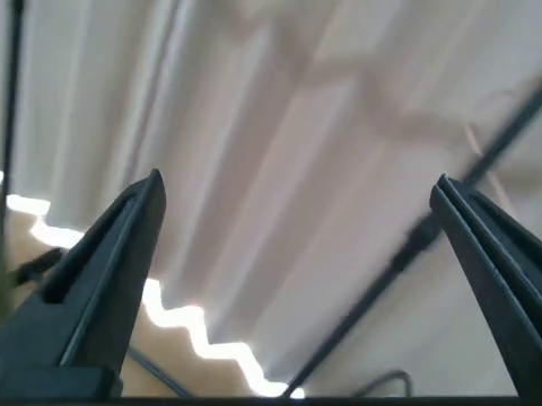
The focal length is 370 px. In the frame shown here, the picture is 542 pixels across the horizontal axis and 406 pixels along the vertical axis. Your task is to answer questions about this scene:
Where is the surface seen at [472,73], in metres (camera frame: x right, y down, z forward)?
(0.326, -0.209, 0.589)

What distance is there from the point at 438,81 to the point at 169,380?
889mm

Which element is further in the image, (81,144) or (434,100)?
(81,144)

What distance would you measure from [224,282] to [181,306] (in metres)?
0.159

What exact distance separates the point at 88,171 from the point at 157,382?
1.795 feet

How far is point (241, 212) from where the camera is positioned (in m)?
0.873

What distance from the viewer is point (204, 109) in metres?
0.780

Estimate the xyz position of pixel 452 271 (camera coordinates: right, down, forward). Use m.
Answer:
(0.377, 0.142, 0.760)

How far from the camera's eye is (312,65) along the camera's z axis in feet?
2.184

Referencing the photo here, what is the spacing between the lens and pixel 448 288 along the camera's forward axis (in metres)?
0.790

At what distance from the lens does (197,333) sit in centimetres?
103.6

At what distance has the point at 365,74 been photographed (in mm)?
657

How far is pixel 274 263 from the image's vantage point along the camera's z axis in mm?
898

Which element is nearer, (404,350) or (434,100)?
(434,100)

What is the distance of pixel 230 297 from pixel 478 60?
784mm

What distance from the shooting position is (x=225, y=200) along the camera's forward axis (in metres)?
0.834

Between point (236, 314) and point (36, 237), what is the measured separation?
618mm

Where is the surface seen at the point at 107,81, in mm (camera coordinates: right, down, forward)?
(-346, -258, 786)

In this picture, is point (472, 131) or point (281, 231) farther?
point (281, 231)

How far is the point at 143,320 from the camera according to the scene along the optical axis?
3.302 feet

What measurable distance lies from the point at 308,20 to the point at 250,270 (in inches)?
23.36
